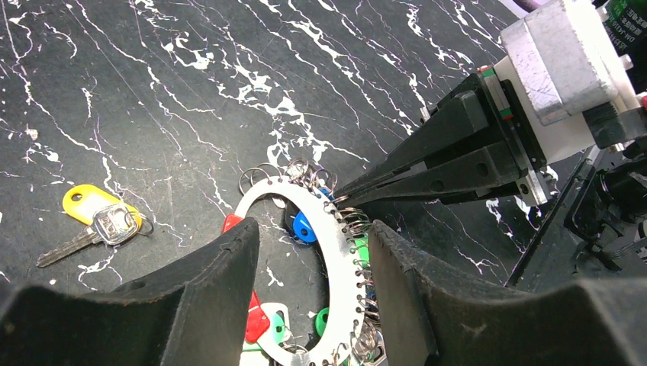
Input: Which is closest to the camera between the spot at (28, 268) and the spot at (532, 267)?
Output: spot at (28, 268)
Input: Which is closest to the camera between the spot at (362, 155) and the spot at (70, 269)?
Output: spot at (70, 269)
Input: Which is closest to the camera between the spot at (103, 262) and the spot at (378, 140)?
Output: spot at (103, 262)
Input: What distance is the spot at (76, 58) from the camera at? I need it in m. Number only.
Output: 0.249
